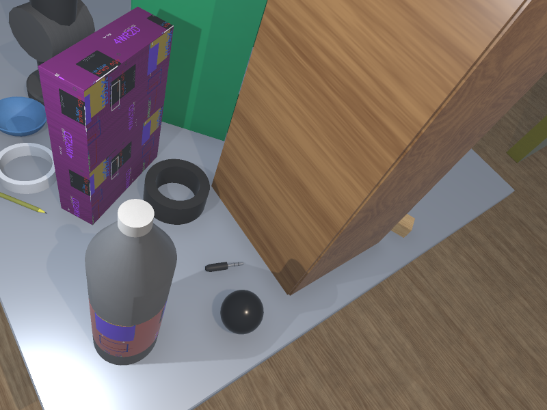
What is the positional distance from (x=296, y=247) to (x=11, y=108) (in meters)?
0.574

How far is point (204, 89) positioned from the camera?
0.778 metres

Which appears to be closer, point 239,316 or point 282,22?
point 282,22

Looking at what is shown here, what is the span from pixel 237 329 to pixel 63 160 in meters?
0.345

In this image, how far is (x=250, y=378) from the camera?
1475 mm

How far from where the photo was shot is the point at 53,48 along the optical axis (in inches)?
25.90

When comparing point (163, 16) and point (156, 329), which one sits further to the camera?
point (163, 16)

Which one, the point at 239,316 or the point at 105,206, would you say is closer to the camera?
the point at 239,316

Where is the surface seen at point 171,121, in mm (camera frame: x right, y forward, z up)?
(-213, 851, 175)

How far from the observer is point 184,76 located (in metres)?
0.762

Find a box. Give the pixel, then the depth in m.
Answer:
(106, 110), 0.525 m

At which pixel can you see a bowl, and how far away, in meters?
[21, 116], 0.749 meters

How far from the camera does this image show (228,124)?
839mm

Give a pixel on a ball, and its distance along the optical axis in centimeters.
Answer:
(241, 311), 59.4 centimeters

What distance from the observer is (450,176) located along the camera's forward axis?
1.051 m

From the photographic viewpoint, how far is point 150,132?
0.703 meters

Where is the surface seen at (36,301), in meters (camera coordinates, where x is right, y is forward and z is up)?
(-0.335, 0.578, -0.137)

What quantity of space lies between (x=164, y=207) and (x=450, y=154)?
1.476 ft

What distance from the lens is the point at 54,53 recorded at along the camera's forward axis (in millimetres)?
668

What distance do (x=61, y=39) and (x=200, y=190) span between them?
0.332m
